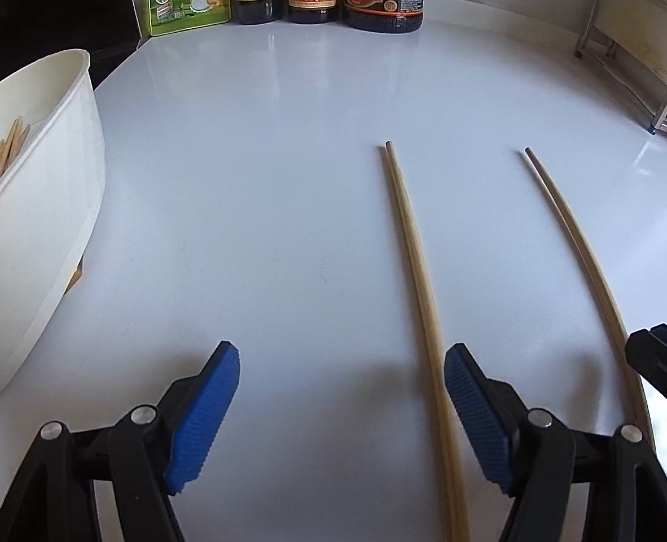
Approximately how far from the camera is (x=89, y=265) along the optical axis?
0.16m

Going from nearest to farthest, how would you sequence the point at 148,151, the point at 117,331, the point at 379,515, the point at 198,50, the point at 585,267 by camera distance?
1. the point at 379,515
2. the point at 117,331
3. the point at 585,267
4. the point at 148,151
5. the point at 198,50

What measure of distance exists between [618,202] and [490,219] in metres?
0.13

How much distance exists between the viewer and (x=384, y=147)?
20.7 centimetres

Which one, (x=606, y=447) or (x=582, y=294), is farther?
(x=582, y=294)

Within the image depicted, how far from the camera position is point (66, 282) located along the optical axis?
0.14 meters

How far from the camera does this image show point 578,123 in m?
0.24

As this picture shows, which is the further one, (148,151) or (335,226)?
(148,151)

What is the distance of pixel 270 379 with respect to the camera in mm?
130

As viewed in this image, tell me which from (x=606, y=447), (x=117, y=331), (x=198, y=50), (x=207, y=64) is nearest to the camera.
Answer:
(x=606, y=447)

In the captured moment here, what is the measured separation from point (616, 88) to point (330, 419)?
1.797 feet

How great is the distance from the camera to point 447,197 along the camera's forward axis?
18.3 cm

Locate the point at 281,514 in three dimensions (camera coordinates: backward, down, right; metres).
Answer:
(-0.102, 0.088, -0.019)

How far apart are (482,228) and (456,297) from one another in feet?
0.16

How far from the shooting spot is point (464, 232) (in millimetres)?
170

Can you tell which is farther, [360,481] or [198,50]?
[198,50]

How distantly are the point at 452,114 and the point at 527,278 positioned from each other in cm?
14.5

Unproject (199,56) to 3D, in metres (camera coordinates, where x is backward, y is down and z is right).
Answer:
(-0.299, -0.228, -0.146)

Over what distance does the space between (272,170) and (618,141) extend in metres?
0.33

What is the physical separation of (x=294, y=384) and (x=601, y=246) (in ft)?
0.64

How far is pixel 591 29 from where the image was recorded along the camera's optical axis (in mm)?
325

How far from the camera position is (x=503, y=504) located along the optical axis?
0.10m

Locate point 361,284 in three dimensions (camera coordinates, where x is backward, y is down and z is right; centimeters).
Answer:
(-15.4, 0.6, 1.3)
